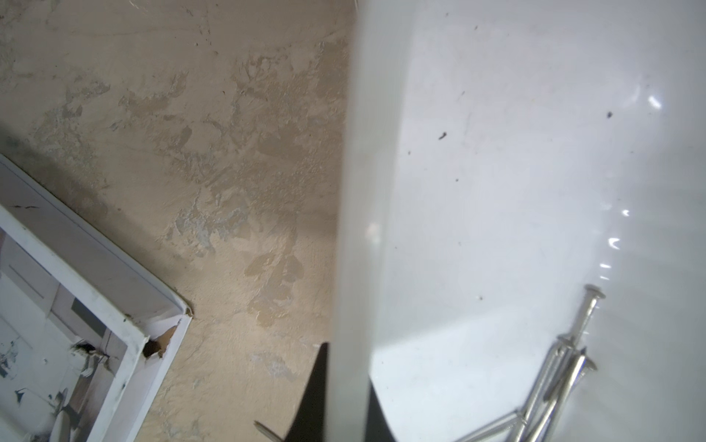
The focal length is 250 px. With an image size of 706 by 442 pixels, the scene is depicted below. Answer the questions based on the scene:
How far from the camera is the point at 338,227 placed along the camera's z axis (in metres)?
0.18

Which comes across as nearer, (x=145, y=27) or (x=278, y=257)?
(x=278, y=257)

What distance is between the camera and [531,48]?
0.310 feet

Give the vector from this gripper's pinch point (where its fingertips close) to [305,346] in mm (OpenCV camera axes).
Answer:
(-30, 40, 89)

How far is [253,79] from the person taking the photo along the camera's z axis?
0.634ft

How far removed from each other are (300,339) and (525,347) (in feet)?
0.47

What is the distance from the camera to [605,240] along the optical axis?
12.3 cm

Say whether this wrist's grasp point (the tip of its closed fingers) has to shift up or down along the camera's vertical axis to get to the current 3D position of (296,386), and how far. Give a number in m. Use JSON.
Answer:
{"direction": "down", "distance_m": 0.070}

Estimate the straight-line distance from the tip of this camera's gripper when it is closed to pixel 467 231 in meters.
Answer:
0.07

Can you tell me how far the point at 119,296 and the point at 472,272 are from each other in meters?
0.24

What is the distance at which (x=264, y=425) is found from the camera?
19.1 centimetres

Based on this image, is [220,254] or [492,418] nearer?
[492,418]

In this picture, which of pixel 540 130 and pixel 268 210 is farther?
pixel 268 210

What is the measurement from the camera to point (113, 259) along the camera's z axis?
0.21 m

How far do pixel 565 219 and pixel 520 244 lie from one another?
2.4 centimetres

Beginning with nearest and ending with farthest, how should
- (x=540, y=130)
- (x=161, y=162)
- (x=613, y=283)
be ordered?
(x=540, y=130)
(x=613, y=283)
(x=161, y=162)

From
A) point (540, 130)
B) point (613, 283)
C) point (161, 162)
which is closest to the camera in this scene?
point (540, 130)

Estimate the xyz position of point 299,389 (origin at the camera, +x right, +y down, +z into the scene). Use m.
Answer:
(-0.034, 0.122, 0.186)

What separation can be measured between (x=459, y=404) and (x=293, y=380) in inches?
4.52

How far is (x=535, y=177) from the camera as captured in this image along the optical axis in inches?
4.26

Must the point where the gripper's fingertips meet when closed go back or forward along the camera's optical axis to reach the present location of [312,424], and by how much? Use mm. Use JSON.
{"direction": "back", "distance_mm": 34}

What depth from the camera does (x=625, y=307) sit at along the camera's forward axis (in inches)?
4.92

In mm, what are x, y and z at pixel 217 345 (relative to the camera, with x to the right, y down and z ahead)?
(-102, 98, 199)

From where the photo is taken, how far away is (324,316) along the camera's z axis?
18.2 cm

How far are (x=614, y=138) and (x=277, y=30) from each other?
214mm

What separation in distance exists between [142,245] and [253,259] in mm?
106

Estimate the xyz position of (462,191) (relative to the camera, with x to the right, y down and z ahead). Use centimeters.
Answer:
(4.9, -1.0, 10.4)
